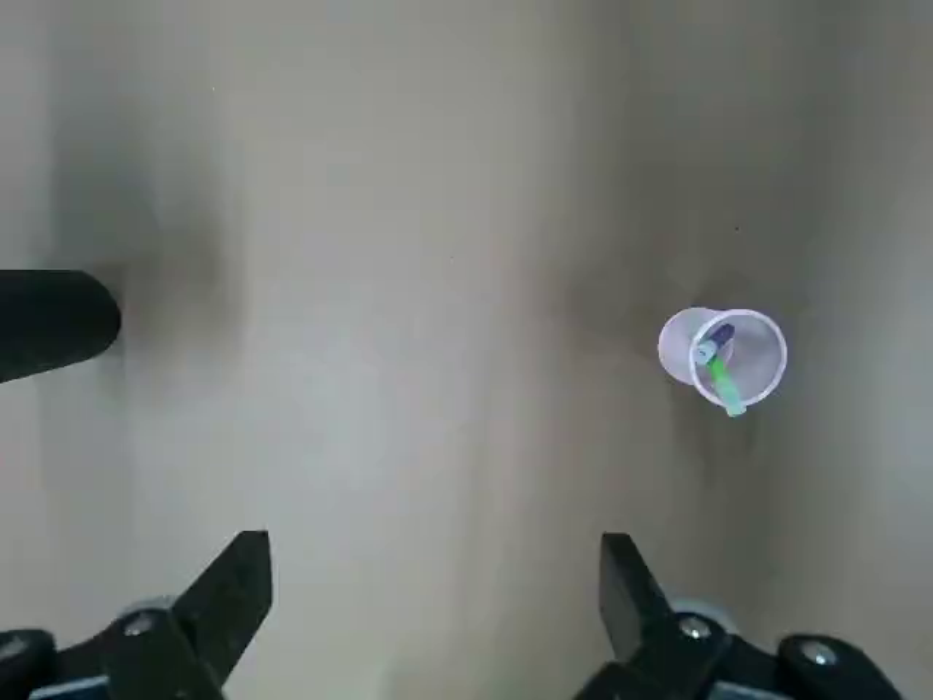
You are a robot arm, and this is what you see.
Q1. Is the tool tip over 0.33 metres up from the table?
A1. Yes

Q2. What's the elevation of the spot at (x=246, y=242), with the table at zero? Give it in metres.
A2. Its height is 0.000 metres.

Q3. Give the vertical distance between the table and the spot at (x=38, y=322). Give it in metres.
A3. It's 0.137 metres up.

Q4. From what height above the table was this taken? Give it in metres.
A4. It's 0.598 metres up.

